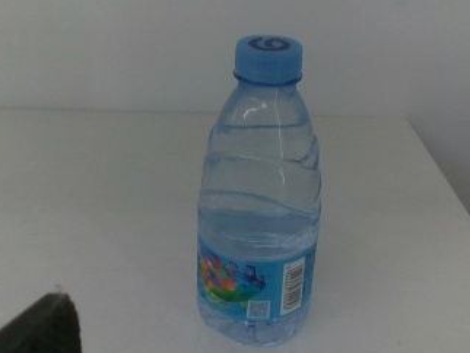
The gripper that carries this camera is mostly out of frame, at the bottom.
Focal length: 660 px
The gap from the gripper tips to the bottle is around 20.7cm.
